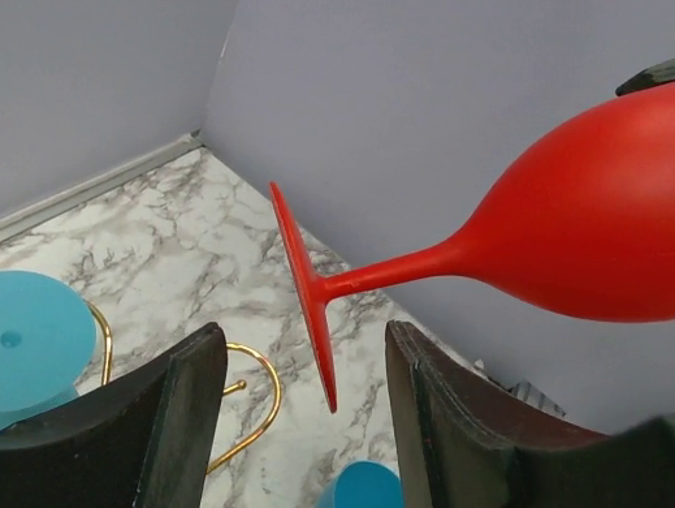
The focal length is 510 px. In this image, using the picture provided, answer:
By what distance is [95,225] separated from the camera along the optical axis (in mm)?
718

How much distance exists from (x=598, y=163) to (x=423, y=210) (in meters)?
0.673

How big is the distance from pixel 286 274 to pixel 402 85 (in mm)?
334

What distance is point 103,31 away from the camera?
0.616m

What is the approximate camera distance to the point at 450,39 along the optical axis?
68.0 cm

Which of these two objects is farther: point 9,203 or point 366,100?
point 366,100

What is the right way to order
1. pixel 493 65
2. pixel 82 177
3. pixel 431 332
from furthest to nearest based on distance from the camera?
pixel 431 332, pixel 82 177, pixel 493 65

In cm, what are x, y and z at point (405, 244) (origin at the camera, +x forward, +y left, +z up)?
(86.6, -11.4, 1.6)

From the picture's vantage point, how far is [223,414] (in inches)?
24.43

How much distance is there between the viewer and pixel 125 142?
31.41 inches

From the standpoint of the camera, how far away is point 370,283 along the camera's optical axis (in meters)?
0.162

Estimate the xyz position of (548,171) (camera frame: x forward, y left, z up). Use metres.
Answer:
(0.158, -0.065, 0.025)

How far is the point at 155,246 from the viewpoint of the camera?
2.424 feet

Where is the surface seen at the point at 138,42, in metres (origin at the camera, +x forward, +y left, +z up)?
(0.679, 0.266, 0.281)

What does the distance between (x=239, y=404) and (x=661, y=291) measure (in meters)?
0.564

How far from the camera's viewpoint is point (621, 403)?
0.809m

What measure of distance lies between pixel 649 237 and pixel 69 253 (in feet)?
2.268

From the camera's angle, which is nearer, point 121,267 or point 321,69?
point 121,267

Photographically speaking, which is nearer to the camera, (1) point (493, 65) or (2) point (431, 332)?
(1) point (493, 65)

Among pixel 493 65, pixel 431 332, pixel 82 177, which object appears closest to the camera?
pixel 493 65

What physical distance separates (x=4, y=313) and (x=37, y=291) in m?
0.018

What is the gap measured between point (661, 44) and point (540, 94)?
135 millimetres

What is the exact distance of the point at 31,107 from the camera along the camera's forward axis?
59.9 cm
